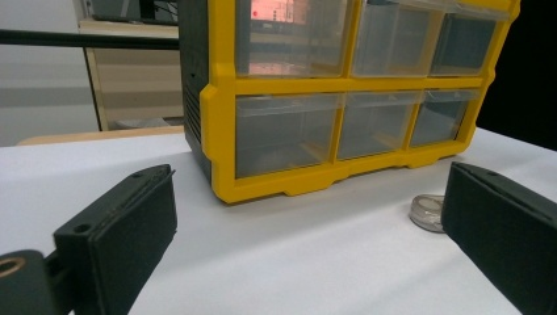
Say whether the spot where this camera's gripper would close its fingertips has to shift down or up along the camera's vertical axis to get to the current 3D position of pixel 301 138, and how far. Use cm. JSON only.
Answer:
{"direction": "up", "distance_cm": 2.7}

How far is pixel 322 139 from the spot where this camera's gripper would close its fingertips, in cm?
19.9

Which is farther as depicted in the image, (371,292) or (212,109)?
(212,109)

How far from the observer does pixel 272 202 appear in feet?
0.948

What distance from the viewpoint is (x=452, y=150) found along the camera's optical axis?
0.415 metres

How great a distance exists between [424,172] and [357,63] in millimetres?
192

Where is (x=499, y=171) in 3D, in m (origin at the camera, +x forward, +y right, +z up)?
(0.403, 0.315, -0.019)

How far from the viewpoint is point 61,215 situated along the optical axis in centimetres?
24.5

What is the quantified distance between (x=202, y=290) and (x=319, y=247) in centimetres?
9.8

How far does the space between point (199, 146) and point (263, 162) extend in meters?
0.075

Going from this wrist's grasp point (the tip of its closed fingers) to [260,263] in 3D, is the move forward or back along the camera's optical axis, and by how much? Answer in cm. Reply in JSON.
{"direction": "forward", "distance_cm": 10.1}

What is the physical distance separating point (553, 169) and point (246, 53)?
0.481 meters

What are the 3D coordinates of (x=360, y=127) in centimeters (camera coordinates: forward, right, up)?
(32.7, 9.4, 3.4)

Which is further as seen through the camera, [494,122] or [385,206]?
[494,122]

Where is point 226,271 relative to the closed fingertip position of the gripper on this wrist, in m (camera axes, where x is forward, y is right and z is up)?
(0.091, -0.047, -0.074)

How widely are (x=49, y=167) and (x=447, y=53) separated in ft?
1.586

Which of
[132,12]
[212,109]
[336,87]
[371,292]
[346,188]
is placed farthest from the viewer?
[132,12]

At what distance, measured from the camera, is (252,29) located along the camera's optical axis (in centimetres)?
22.4

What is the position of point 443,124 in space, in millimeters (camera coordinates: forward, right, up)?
(402, 233, 48)

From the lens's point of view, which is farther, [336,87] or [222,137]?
[336,87]

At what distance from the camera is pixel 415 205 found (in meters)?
0.276

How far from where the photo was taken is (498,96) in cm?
115.1

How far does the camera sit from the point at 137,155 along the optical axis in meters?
0.363

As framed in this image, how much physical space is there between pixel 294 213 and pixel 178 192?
0.122 meters

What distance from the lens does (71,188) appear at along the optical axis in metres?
0.285

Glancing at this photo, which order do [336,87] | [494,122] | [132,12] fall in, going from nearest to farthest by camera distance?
[336,87]
[494,122]
[132,12]

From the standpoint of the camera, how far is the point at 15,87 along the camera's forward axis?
1122 millimetres
